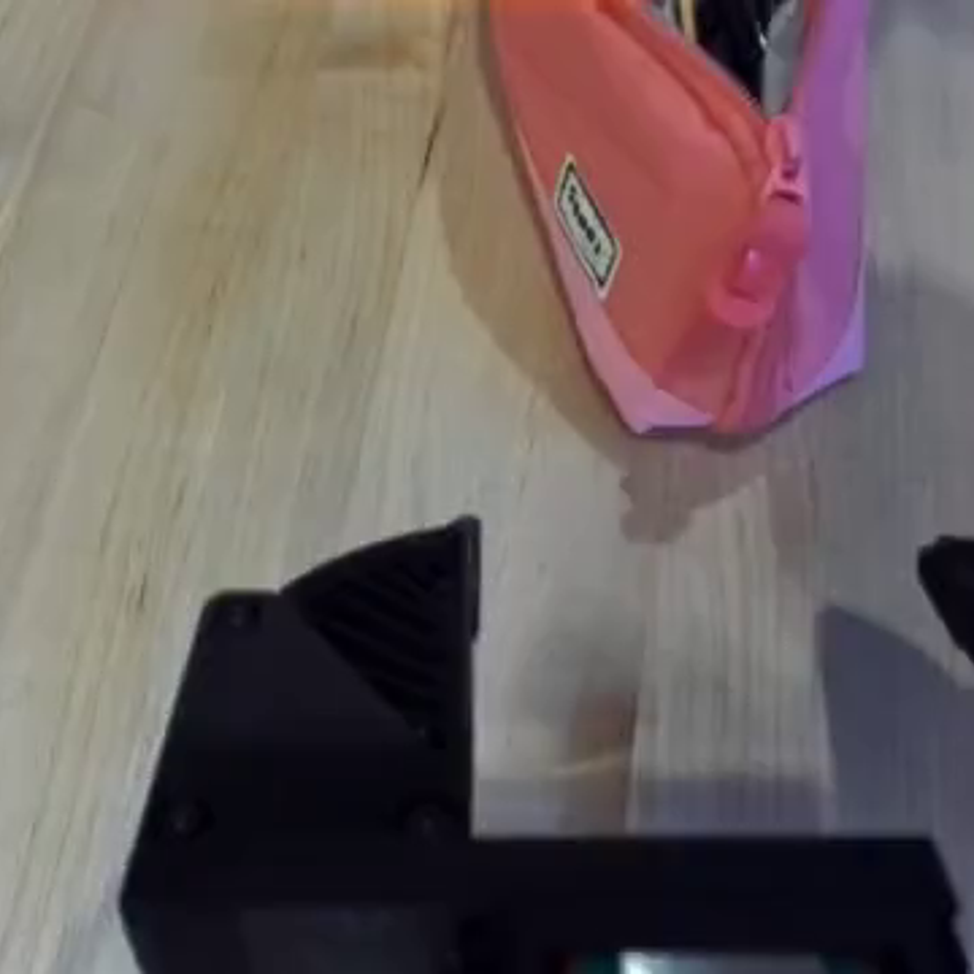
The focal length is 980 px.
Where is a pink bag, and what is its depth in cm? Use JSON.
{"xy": [696, 193], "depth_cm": 23.8}
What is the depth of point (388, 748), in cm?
12.7
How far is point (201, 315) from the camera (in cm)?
32.1
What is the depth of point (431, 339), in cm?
31.3
